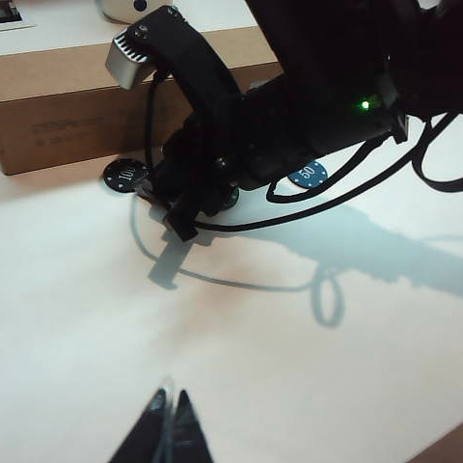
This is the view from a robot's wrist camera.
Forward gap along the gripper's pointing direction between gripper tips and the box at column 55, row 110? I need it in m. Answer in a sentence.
The approach depth from the fingertips to the box at column 55, row 110 is about 0.271 m.
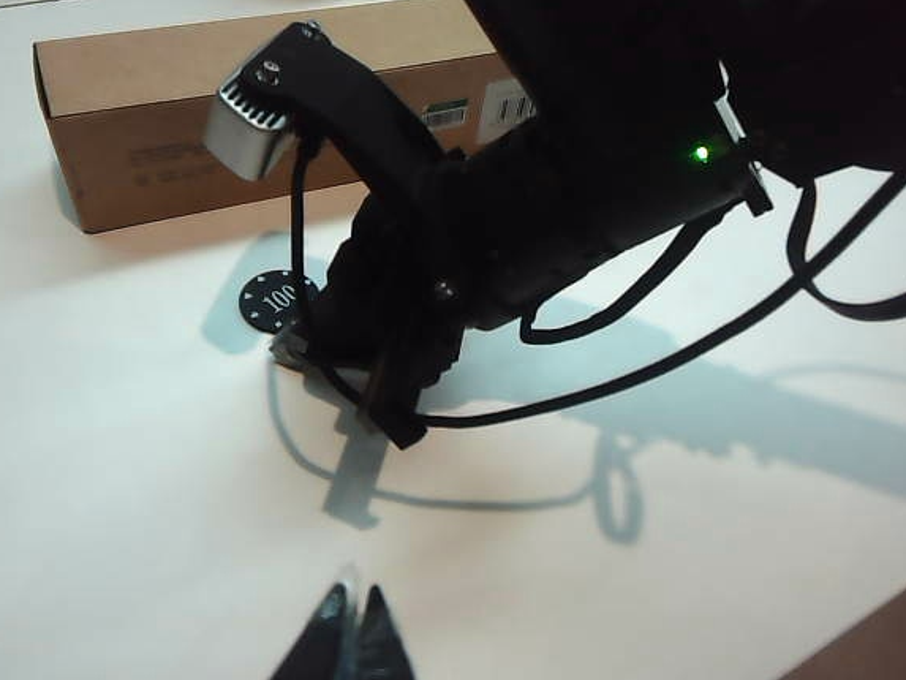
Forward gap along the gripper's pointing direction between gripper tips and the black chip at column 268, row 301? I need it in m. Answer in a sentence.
The approach depth from the fingertips to the black chip at column 268, row 301 is about 0.241 m.
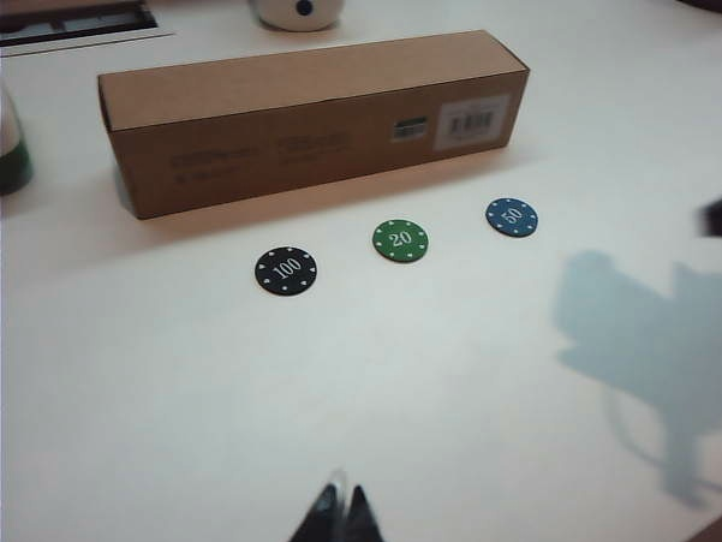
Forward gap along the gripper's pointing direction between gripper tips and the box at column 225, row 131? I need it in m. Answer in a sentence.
The approach depth from the fingertips to the box at column 225, row 131 is about 0.278 m.
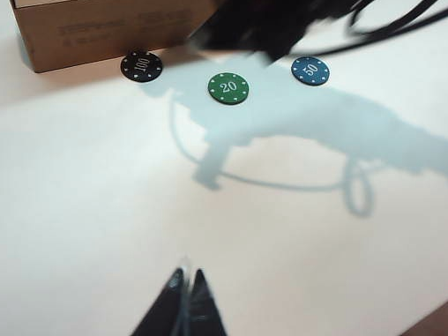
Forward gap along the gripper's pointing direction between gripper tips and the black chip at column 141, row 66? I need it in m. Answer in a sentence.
The approach depth from the fingertips to the black chip at column 141, row 66 is about 0.291 m.
